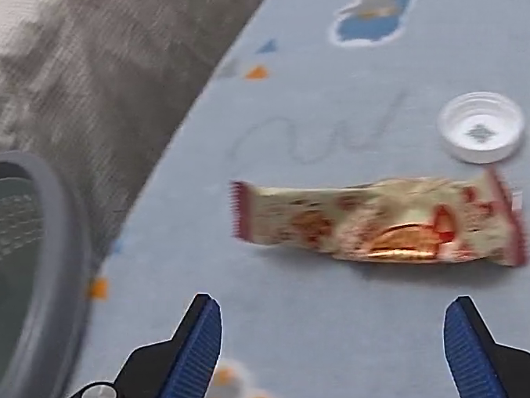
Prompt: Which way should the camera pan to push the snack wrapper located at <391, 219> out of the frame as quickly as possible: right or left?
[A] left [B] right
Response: A

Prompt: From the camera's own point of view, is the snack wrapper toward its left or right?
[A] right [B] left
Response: A

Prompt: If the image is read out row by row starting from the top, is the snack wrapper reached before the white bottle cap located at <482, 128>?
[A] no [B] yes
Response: A

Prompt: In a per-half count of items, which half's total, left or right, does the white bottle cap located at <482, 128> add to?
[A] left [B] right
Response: B

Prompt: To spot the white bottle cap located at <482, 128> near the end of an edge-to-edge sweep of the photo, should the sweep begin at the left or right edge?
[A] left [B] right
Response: A

